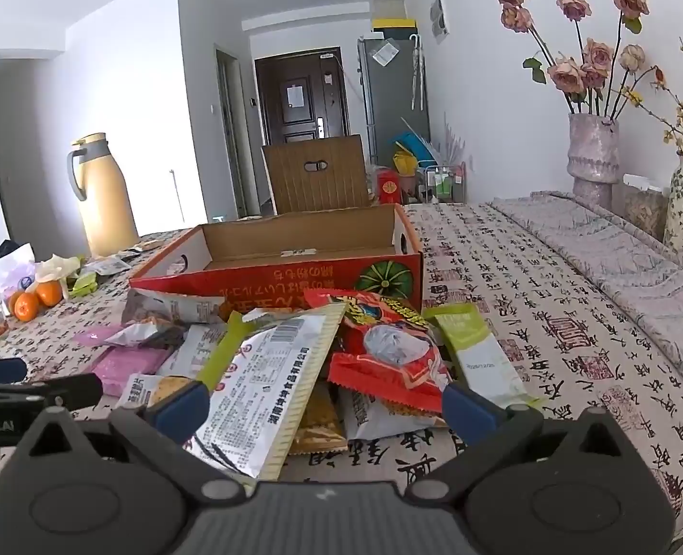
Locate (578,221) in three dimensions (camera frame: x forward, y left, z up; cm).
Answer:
(58.8, -46.7, 11.8)

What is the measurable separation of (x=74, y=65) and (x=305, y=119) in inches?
120.84

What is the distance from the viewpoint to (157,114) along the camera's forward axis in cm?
248.2

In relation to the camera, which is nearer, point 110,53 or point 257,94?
point 110,53

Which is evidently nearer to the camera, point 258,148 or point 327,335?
point 327,335

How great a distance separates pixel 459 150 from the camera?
6.901 feet

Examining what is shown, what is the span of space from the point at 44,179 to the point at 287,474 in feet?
13.240

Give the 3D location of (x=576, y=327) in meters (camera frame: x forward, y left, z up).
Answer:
(0.304, -0.240, -0.046)

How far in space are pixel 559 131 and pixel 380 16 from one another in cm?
320.8

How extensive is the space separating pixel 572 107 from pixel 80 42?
3778 mm

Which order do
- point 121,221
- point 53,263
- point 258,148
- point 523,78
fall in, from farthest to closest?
point 258,148 → point 523,78 → point 121,221 → point 53,263

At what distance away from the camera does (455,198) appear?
214.8cm

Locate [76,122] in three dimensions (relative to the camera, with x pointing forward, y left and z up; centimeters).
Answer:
(243.2, 245.1, 151.8)

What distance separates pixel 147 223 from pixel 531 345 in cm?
325.4

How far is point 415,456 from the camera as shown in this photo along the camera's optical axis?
7.92 inches

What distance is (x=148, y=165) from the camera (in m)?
2.655

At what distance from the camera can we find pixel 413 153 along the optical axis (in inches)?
106.17

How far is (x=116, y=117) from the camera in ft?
8.067

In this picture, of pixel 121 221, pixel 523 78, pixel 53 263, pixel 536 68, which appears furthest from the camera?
pixel 523 78

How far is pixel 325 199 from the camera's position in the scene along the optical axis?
1.352 meters

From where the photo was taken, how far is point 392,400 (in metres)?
0.200

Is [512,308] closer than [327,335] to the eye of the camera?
No

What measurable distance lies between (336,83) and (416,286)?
188.31 inches
